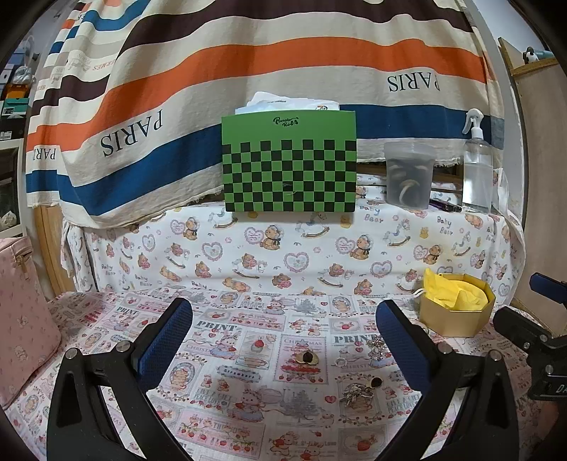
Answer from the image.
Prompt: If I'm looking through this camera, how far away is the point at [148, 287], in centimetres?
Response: 35.0 centimetres

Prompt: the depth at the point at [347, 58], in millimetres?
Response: 281 millimetres

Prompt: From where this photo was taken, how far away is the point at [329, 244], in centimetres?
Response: 30.9 centimetres

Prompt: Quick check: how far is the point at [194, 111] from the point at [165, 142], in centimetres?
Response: 6.5 centimetres

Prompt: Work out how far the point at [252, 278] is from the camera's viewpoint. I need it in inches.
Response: 13.4 inches

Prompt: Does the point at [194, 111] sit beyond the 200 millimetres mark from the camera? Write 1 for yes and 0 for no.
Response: 1

